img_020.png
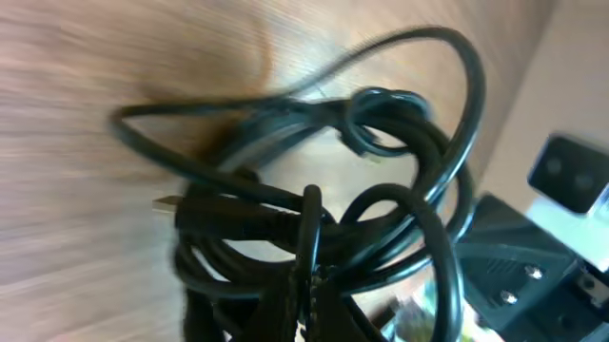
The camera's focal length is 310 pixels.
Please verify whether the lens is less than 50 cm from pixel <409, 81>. yes
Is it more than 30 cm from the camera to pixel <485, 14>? yes
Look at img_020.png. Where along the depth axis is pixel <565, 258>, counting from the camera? 16.7 cm
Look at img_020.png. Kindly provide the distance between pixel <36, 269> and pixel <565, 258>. 26.4 cm
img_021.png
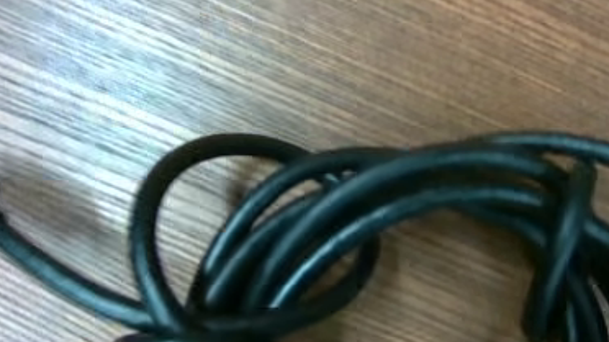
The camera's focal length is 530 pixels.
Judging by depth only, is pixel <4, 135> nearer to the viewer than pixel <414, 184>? no
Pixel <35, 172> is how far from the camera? 14.8 cm
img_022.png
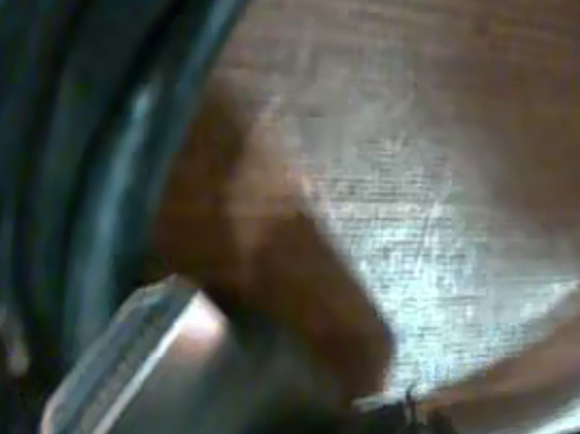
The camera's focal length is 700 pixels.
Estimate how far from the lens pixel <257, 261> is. 8.2 cm
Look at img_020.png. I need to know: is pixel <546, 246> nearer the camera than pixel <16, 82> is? no
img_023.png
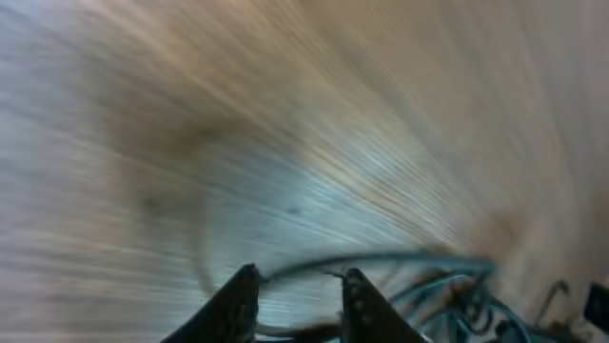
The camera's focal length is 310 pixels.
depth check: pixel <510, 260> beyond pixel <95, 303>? yes
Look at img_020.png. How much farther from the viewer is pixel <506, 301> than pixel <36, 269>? 4.5 cm
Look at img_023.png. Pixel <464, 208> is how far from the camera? 25.1 cm
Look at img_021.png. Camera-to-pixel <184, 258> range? 14.4 cm
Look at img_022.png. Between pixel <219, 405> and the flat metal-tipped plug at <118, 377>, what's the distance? 1.1 cm
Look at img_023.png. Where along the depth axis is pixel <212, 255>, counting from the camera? 13.1 cm
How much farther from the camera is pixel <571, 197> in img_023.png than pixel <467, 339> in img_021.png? 29.2 cm
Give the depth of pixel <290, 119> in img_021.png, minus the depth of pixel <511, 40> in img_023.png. -6.1 cm
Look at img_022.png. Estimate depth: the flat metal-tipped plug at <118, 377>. 6.5 cm
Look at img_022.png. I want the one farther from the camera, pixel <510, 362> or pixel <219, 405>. pixel <510, 362>
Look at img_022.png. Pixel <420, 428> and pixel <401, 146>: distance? 3.4 cm
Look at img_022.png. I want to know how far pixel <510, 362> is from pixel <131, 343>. 6.4 cm
